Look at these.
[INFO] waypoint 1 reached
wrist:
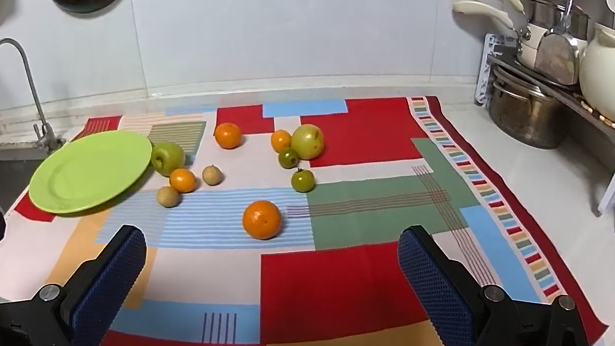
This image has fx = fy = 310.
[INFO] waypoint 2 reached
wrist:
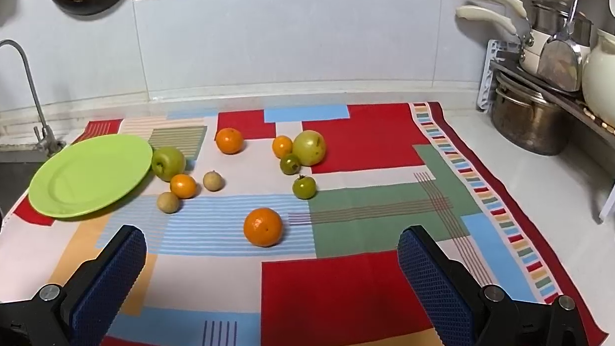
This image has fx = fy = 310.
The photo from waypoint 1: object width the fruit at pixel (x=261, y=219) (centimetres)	4
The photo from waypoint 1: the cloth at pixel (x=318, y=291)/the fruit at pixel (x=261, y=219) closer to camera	cloth
